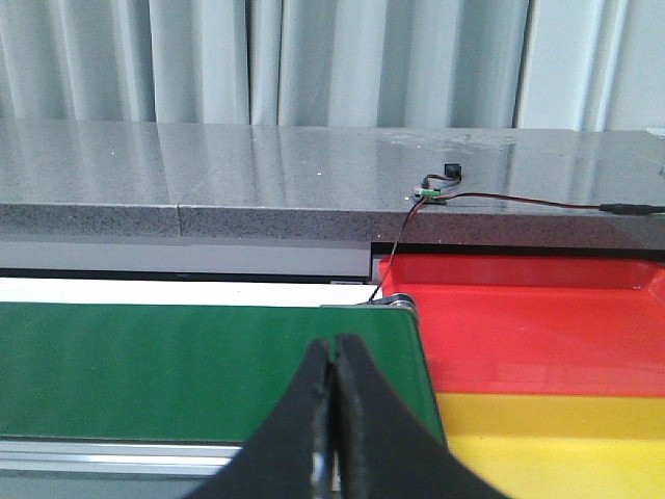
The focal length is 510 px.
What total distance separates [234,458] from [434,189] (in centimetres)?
56.0

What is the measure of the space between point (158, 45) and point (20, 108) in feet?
1.183

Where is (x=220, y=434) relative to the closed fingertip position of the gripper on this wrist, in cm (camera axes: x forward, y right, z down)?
(16.6, -6.2, 7.6)

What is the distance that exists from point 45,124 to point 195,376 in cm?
98.3

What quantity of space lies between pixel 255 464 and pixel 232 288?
0.544m

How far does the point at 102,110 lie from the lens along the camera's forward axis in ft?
3.865

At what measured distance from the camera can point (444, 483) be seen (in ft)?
0.203

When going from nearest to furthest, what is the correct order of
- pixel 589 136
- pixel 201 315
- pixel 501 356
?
pixel 201 315, pixel 501 356, pixel 589 136

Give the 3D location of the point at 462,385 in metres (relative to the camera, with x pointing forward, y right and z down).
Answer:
(0.382, 0.099, 0.110)

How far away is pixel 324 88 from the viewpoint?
1.156 metres

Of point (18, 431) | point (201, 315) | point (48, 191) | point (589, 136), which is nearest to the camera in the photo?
point (18, 431)

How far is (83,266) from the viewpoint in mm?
630

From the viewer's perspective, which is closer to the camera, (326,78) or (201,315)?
(201,315)

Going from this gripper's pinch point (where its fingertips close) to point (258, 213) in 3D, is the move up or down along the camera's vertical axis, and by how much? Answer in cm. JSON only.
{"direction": "up", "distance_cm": 5.9}

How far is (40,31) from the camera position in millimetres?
1147

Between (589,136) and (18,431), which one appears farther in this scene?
(589,136)

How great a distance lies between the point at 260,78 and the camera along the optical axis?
1.103 m

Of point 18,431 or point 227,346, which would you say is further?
point 227,346

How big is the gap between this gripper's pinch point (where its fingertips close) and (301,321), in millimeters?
278

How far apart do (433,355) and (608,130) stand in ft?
2.869

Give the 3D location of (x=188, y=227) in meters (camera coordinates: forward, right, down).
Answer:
(0.588, -0.161, -0.012)

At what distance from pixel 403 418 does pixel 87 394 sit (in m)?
0.289

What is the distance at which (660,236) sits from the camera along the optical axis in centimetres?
56.4

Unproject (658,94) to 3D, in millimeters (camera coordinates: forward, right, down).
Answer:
(1084, 691, -301)

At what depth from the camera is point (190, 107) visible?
1.170 meters

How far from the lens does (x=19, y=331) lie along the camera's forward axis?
14.96 inches

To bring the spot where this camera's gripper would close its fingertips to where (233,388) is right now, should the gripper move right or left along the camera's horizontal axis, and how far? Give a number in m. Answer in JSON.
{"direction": "left", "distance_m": 0.063}
